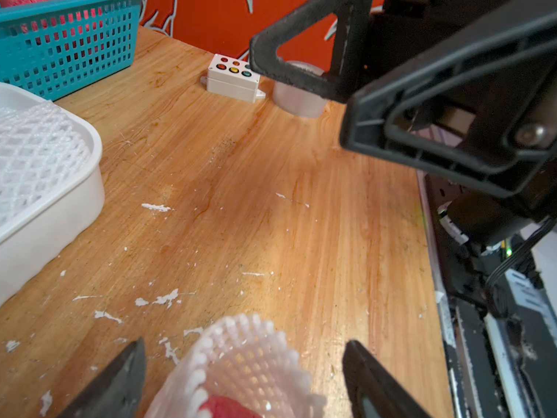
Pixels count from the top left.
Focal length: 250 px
Suppose a half-photo thumbnail must include the part of the teal basket at pixel (x=49, y=46). Which half, right or left, should it show?
left
Which side border of the image, right or left, has less space between it and the teal basket at pixel (x=49, y=46)?
left
